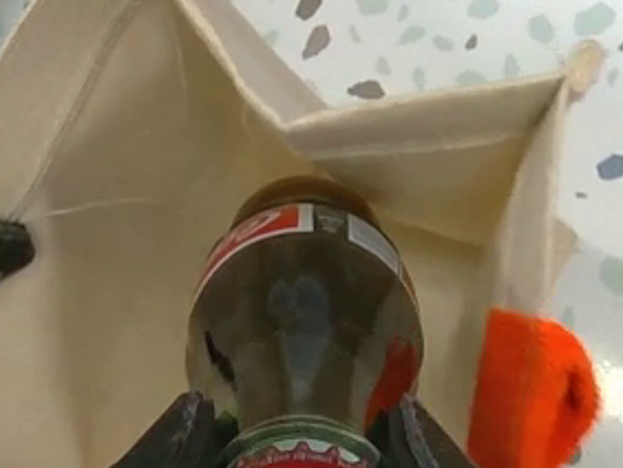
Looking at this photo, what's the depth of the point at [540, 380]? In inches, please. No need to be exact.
Estimated at 7 inches.
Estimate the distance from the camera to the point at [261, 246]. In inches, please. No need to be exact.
The depth is 8 inches.
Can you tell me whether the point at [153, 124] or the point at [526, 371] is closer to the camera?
Closer: the point at [526, 371]
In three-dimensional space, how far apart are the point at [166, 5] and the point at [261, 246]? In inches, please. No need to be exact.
I'd say 3 inches.
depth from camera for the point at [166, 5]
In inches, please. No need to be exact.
9 inches from the camera.
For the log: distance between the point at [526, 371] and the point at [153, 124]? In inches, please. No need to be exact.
That's roughly 5 inches.
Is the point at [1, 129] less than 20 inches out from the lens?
yes
